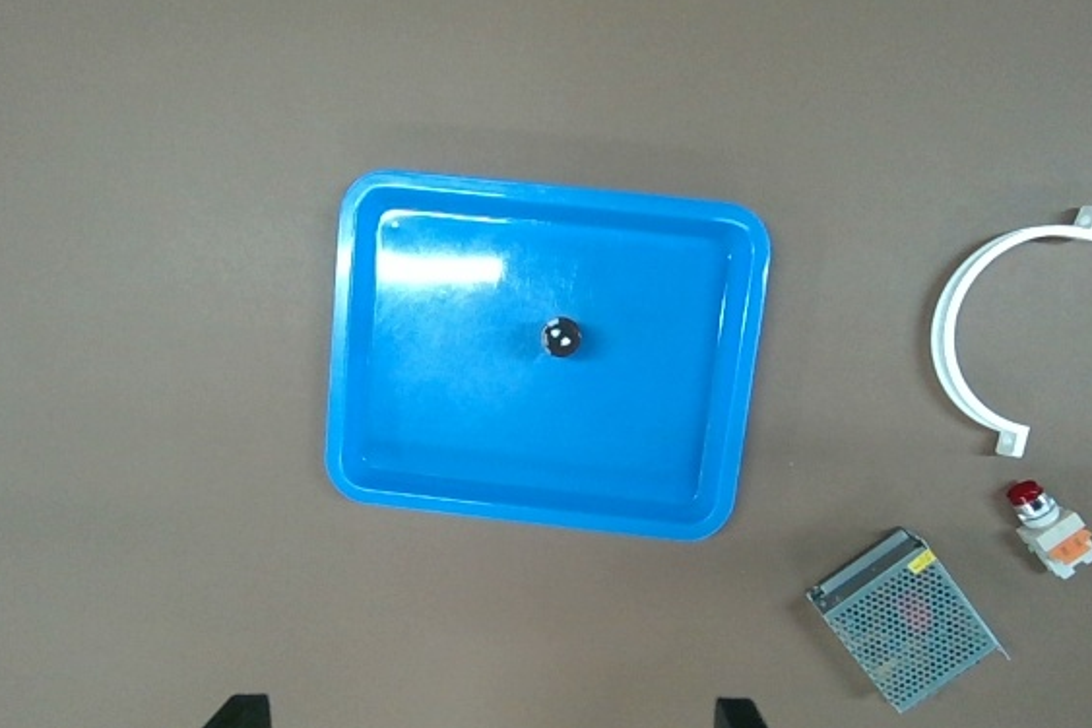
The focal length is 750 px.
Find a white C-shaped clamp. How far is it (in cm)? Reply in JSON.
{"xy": [1091, 218], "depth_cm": 56.1}
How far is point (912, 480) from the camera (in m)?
0.623
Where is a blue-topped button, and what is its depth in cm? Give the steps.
Location: (544, 348)
Edge pixels: (332, 334), (751, 376)
Size in pixels = √((751 - 332)² + (376 - 334)²) = 421 px
Physical size ≈ 33.5 cm
Distance from the camera = focal length × physical size / size in pixels = 750 × 33.5 / 421 = 59.7 cm
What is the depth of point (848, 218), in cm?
59.2
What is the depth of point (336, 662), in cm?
67.4
